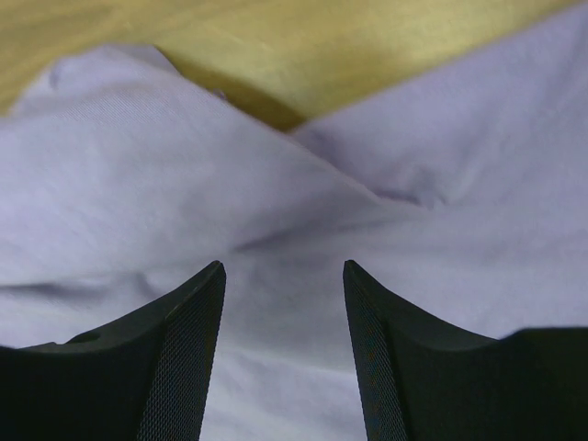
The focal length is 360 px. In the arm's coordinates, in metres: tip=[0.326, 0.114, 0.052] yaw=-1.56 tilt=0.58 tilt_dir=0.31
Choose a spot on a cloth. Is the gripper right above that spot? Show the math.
Cloth: pixel (277, 184)
Spot straight below the gripper: (296, 244)
Gap right in the picture ≈ -0.004 m
Gap up in the picture ≈ 0.033 m
Picture right, in the arm's axes = (cos(yaw), sin(yaw)) = (cos(-1.56), sin(-1.56)) = (0.011, -1.000)
Picture up, in the arm's axes = (-sin(yaw), cos(yaw)) = (1.000, 0.011)
Move = gap right × picture right + gap up × picture up = -0.004 × (0.011, -1.000) + 0.033 × (1.000, 0.011) = (0.033, 0.004) m
Target = tip + move = (0.326, 0.114) + (0.033, 0.004) = (0.359, 0.118) m
Length of the move = √(0.033² + 0.004²) = 0.033 m
Lined up (within 0.02 m)? 0.033 ≥ 0.02, so no
